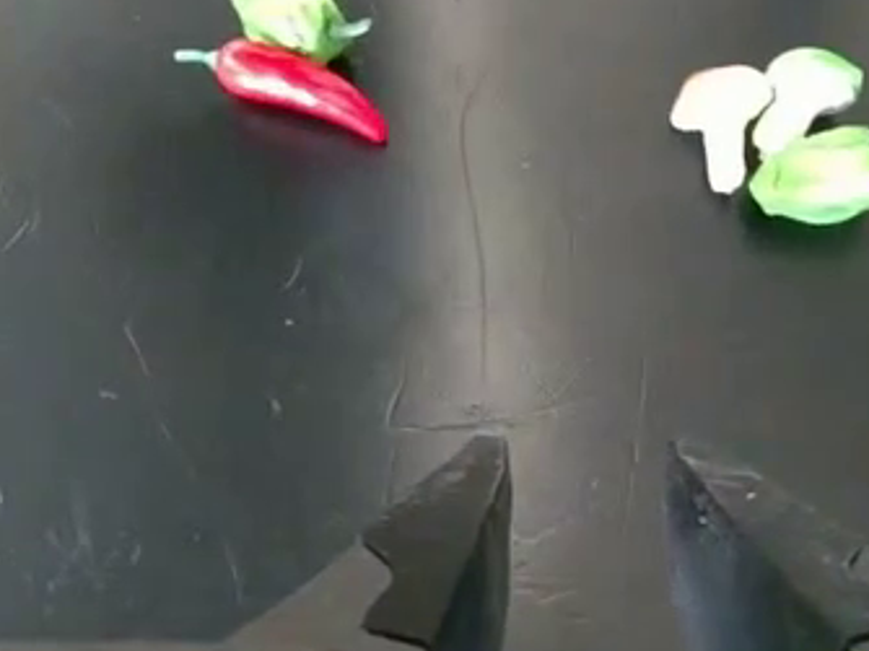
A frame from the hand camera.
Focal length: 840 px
- With depth held fixed, what translation aligns the gripper with the whitish mushroom? No need to be exact.
- Roughly 2 in right and 1 in up.
- how far forward along the approach axis is the red chili relative to the finger tips
No need to be exact.
- Still 6 in.
- what in-plane offset gets the end effector aligned with the red chili in the wrist cam view
No need to be exact.
- You'd go 3 in left and 2 in up.
- Along the approach direction, how far must the gripper still advance to reach the whitish mushroom? No need to be exact.
- Something like 6 in.
